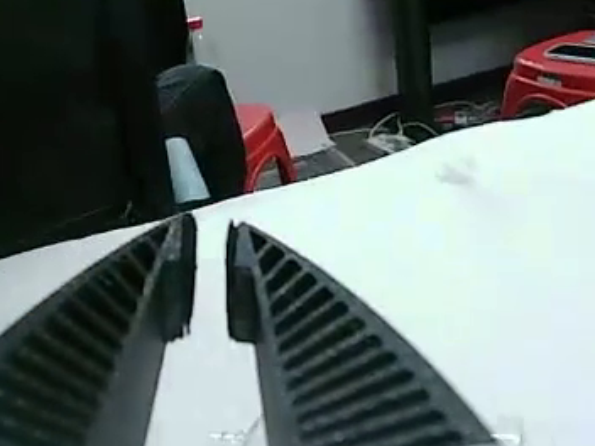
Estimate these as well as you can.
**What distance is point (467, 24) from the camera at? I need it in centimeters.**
212.3 centimeters

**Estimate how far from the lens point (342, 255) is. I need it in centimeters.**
43.5 centimeters

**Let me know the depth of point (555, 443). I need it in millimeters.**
305 millimeters

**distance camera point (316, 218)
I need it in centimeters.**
47.6 centimeters

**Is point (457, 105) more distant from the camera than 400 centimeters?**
nope

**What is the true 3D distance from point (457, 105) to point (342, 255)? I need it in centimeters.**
185.0 centimeters

